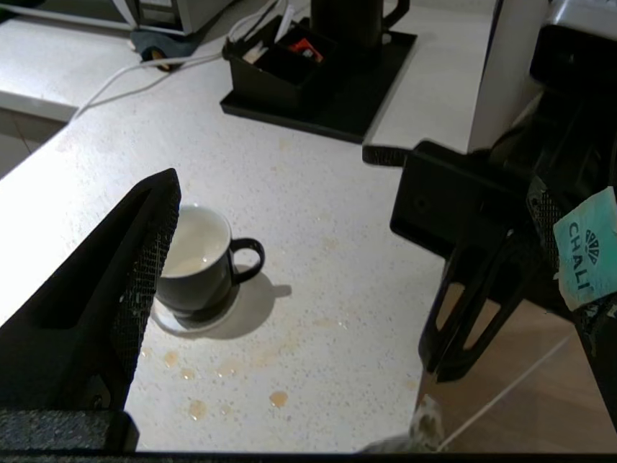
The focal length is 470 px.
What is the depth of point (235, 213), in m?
0.596
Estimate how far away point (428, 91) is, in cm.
80.4
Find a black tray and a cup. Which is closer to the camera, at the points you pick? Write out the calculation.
Black tray: pixel (340, 117), depth: about 72.4 cm
Cup: pixel (199, 276), depth: about 42.4 cm
Compare the depths: 42.4 < 72.4
Closer to the camera: cup
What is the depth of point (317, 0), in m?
0.760
